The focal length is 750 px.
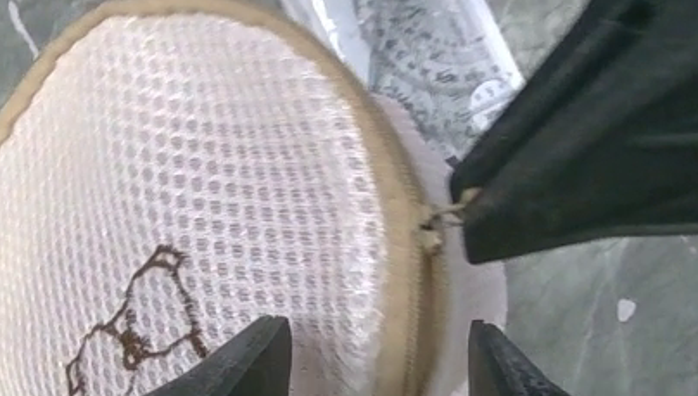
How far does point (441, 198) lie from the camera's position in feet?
0.49

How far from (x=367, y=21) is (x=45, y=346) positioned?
7.77 inches

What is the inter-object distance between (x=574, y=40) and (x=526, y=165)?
0.02 m

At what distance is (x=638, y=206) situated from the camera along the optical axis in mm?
139

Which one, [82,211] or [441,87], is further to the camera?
[441,87]

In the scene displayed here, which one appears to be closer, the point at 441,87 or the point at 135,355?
the point at 135,355

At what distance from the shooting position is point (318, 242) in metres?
0.15

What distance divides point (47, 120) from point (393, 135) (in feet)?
0.34

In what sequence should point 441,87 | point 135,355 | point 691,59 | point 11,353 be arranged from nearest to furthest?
1. point 691,59
2. point 135,355
3. point 11,353
4. point 441,87

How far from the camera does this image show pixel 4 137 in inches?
8.64

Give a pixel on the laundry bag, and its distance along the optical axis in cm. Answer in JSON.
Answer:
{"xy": [180, 210], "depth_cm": 17.4}

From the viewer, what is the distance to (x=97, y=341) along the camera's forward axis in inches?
7.33

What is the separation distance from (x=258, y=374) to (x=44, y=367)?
107 millimetres

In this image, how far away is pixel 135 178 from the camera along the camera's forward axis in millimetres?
184

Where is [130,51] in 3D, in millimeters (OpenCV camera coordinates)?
(-54, -36, 193)

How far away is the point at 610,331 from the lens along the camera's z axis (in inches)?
13.08

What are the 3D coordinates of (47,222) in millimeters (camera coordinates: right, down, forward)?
(-79, 7, 204)

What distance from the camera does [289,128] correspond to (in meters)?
0.16
